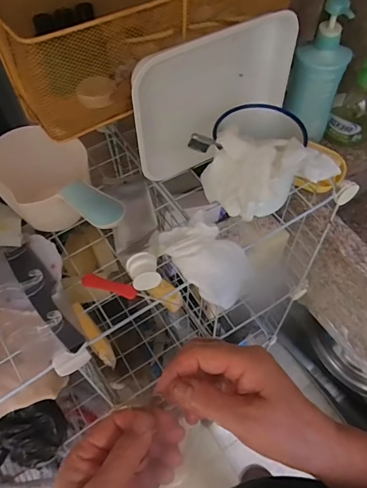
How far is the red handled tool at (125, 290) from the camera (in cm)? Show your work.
Edge pixels: (82, 284), (179, 294)
Real size across the line of sight ≈ 11.2 cm
Apparent size = sqrt((179 - 82)^2 + (294 - 284)^2) = 98 px
Focal length ≈ 400 px
Distance from the camera = focal length * real size / apparent size = 400 * 11.2 / 98 = 45.7 cm
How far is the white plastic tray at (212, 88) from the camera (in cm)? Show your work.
Edge pixels: (295, 13), (148, 179)
Real size across the line of sight ≈ 28.3 cm
Apparent size = sqrt((295 - 148)^2 + (179 - 13)^2) = 222 px
Distance from the camera = focal length * real size / apparent size = 400 * 28.3 / 222 = 51.0 cm
